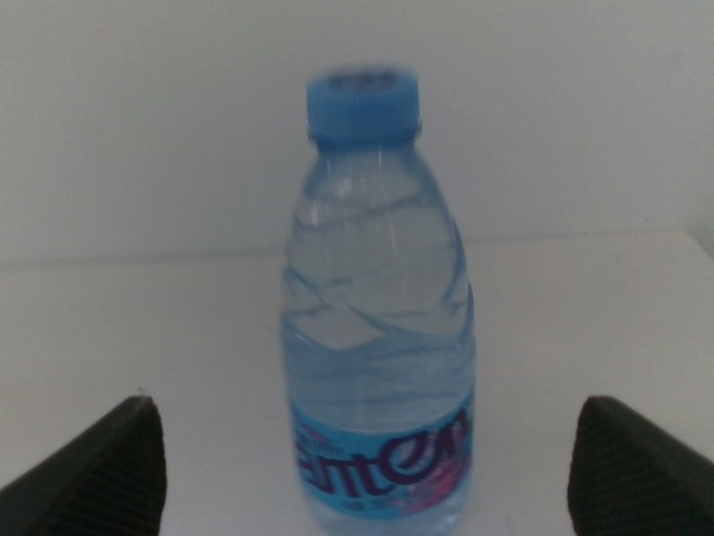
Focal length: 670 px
### Would the spot at pixel x=563, y=127 be more than 30 inches from the camera in this shot?
nope

### For this image, determine the depth of the spot at pixel x=702, y=64. Roughly is fine. Reply in plain English.
Roughly 16 inches from the viewpoint.

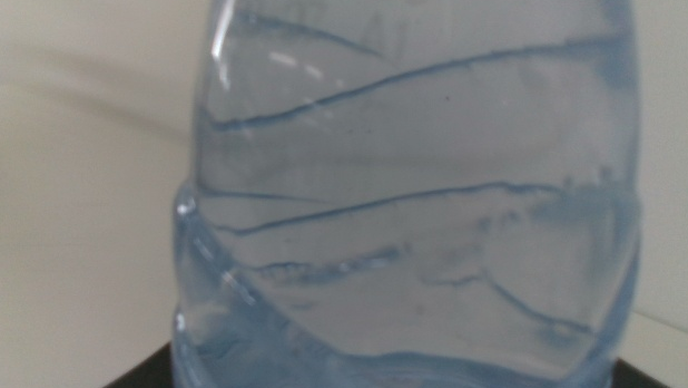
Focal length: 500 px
### Would the spot at pixel x=426, y=242 be more than 23 inches from the camera in this shot?
nope

### For this image, determine the depth of the spot at pixel x=225, y=41. Roughly is fine. Reply in plain English.
Roughly 15 inches from the viewpoint.

